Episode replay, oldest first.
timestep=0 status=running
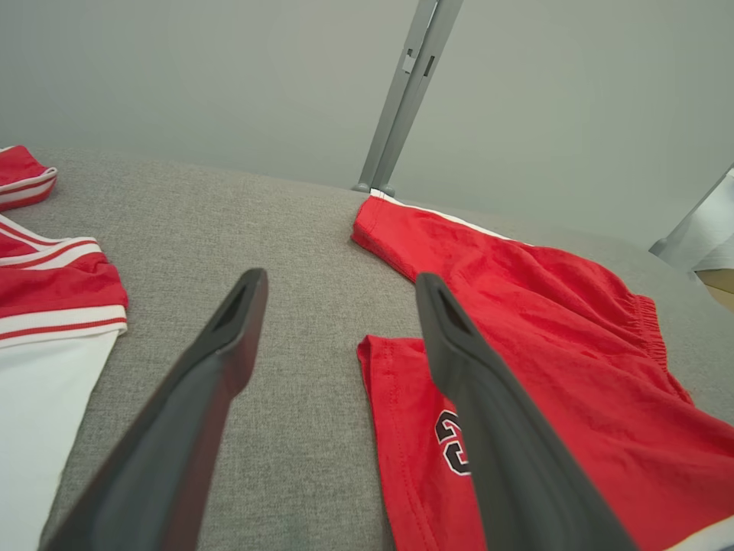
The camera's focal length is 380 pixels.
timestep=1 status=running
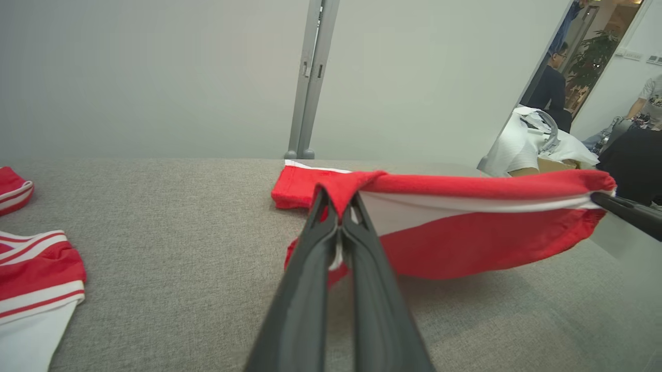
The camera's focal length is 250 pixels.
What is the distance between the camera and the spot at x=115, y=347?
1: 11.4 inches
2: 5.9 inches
2
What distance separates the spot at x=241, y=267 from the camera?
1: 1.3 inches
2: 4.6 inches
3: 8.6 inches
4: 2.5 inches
3
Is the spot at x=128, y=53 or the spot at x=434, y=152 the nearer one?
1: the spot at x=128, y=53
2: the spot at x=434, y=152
1
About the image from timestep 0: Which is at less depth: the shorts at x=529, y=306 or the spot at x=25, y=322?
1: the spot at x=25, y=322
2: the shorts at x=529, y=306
1
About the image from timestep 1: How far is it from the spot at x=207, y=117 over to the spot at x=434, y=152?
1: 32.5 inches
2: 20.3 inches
1
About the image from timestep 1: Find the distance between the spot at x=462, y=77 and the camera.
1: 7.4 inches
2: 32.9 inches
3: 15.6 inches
2
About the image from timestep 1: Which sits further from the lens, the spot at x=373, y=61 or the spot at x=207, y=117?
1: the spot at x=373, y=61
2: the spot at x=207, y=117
1
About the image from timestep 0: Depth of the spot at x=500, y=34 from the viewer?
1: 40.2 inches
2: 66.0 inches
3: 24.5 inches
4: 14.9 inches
3
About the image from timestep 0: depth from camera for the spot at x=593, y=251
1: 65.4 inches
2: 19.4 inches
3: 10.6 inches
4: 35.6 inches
2
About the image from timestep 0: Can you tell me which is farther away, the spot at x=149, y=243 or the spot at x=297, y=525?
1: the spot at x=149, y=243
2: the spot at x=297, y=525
1
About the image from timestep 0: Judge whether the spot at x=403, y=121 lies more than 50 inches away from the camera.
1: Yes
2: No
2
